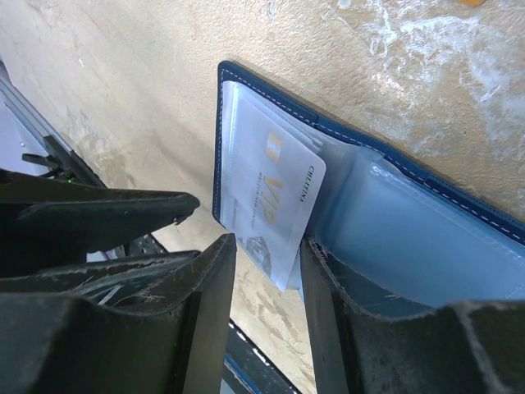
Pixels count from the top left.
Can you tell how far the wallet at column 411, row 237 is from the camera in centimetres? Roughly is fine.
approximately 11 centimeters
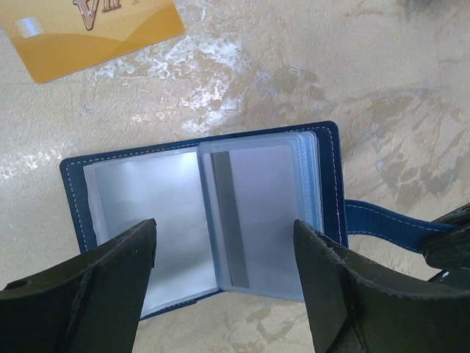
Can you tell how far the wallet at column 225, row 196 is from the camera in centimetres? Roughly is fine.
approximately 17 centimeters
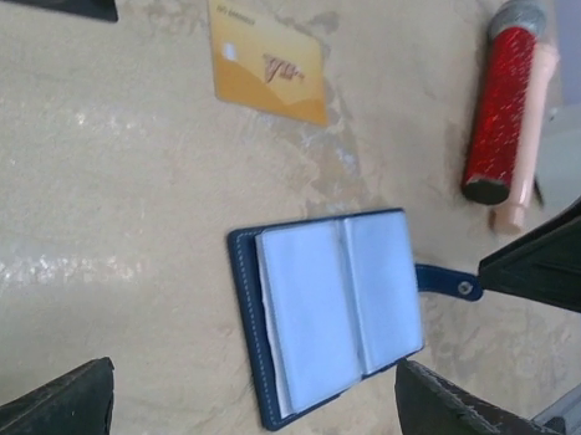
Can you tell how far the gold card at column 266, row 62 is from the camera in centimetres? Roughly is fine.
approximately 26 centimeters
